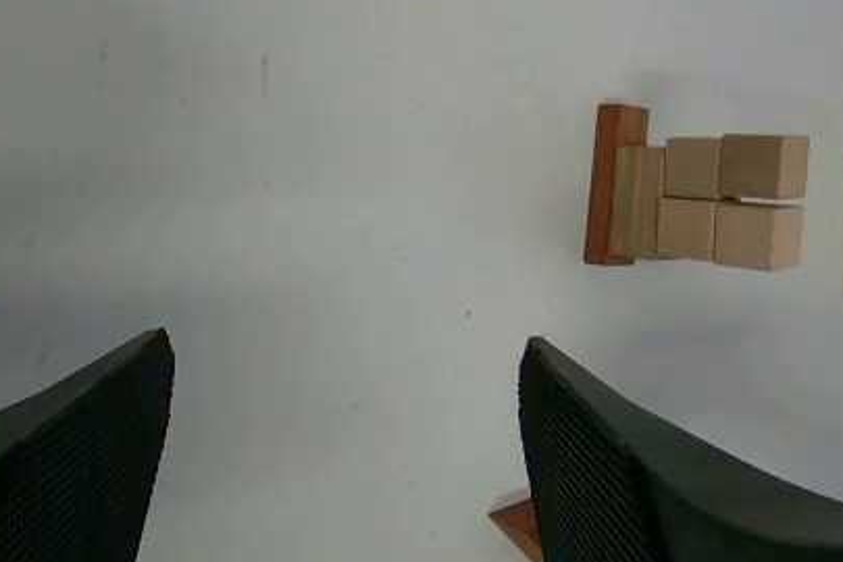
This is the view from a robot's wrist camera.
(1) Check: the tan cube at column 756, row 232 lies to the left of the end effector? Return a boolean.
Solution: false
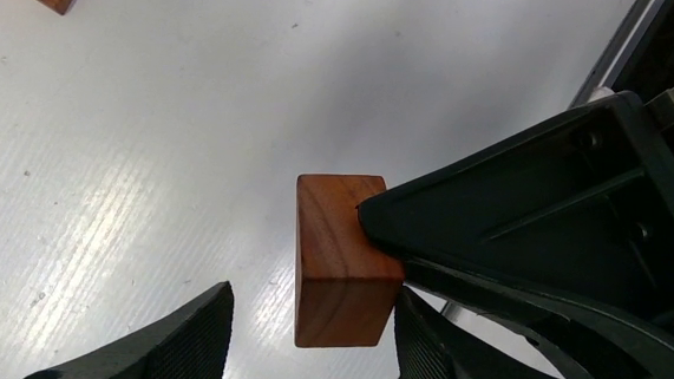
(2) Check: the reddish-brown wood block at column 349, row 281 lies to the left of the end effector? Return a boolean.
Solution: false
